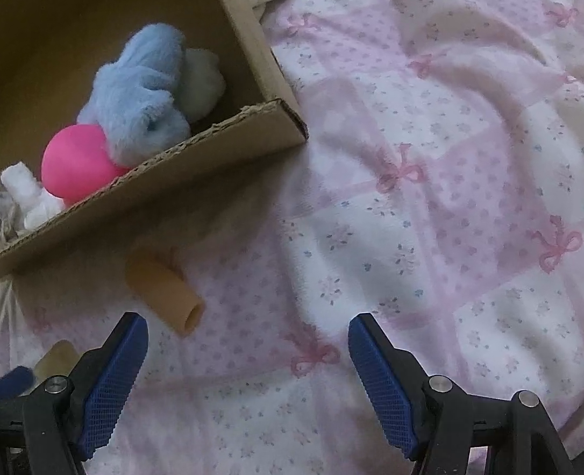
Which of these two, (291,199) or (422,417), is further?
(291,199)

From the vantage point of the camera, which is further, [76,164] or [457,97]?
[457,97]

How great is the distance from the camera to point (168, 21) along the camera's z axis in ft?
0.550

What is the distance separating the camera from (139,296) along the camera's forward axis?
16.8cm

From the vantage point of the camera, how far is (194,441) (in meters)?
0.139

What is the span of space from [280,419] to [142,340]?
6.7 centimetres

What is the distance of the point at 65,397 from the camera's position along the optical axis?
0.200 feet

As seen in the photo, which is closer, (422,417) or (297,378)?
(422,417)

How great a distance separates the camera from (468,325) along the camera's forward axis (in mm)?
122

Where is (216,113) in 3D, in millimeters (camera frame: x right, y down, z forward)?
(-40, -67, 168)

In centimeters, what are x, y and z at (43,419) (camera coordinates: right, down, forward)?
(-5.5, 4.3, 5.1)

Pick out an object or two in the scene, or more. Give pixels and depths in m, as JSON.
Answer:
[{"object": "pink quilt", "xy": [494, 128], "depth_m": 0.131}, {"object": "blue plush", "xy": [139, 96], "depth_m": 0.102}]

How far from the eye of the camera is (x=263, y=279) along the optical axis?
0.147m

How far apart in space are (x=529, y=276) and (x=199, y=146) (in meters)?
0.140

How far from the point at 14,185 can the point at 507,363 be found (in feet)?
0.828

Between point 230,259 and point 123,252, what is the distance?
7.2 centimetres

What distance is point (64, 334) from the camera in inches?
7.08

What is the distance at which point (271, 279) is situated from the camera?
0.146 m
